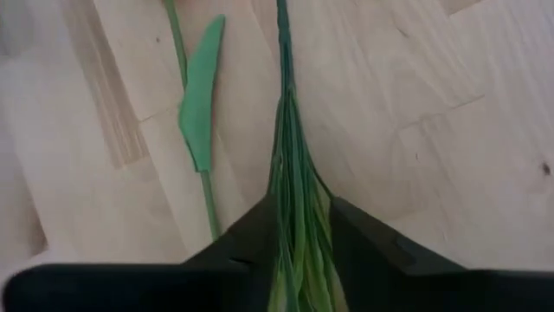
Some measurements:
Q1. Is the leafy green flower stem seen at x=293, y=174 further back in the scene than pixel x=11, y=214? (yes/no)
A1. No.

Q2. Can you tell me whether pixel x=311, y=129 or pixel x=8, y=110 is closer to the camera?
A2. Pixel x=311, y=129.

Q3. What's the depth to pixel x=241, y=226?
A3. 7.6 cm.

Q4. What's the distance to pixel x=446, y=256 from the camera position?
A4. 14.7 cm.

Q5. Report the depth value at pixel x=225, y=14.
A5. 16.5 cm.

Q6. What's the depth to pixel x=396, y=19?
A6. 14.9 cm.

